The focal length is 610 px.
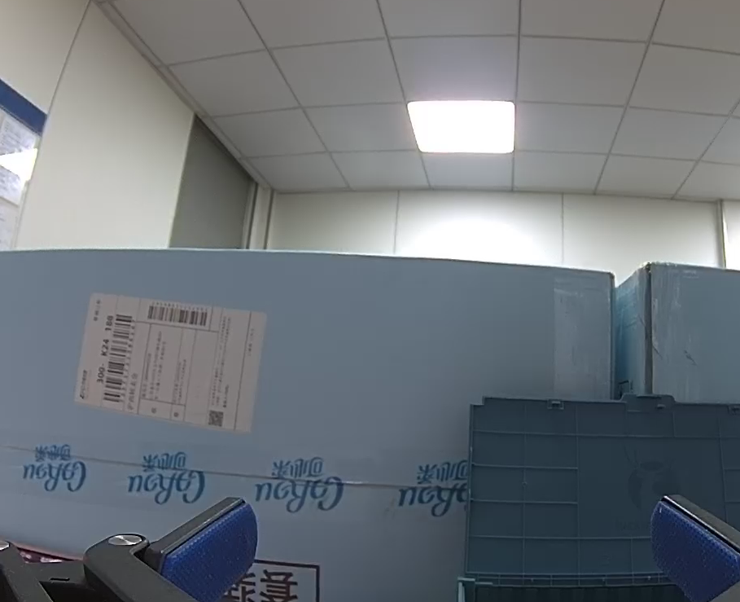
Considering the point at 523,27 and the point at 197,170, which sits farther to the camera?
the point at 197,170

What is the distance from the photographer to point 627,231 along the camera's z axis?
13.163 ft

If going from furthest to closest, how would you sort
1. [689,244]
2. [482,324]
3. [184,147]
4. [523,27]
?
[689,244]
[184,147]
[523,27]
[482,324]

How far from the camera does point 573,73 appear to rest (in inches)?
109.18

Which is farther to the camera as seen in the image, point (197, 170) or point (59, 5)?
point (197, 170)

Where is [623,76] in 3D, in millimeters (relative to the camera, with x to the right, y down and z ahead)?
(1226, -1153, 2720)

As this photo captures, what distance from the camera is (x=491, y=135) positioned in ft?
11.600

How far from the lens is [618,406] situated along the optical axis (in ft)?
1.041

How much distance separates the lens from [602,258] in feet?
13.107

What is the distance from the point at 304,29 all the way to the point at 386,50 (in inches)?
16.37

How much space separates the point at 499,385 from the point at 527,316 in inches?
1.82

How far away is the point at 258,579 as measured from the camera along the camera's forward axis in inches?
13.44

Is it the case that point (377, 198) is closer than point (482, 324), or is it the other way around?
point (482, 324)

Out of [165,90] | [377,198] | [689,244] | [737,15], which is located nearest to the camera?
[737,15]

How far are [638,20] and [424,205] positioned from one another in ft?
7.564

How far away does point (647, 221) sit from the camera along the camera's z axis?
13.135 feet

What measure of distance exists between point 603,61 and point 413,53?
922 mm

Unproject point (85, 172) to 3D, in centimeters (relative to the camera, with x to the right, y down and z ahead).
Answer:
(-130.8, -60.0, 253.1)

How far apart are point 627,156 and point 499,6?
1.623m

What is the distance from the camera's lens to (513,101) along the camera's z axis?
3.130 metres

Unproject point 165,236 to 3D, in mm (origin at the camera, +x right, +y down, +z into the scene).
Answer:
(-1151, -371, 3278)

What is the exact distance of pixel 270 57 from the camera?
290.3 cm

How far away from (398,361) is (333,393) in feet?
0.144
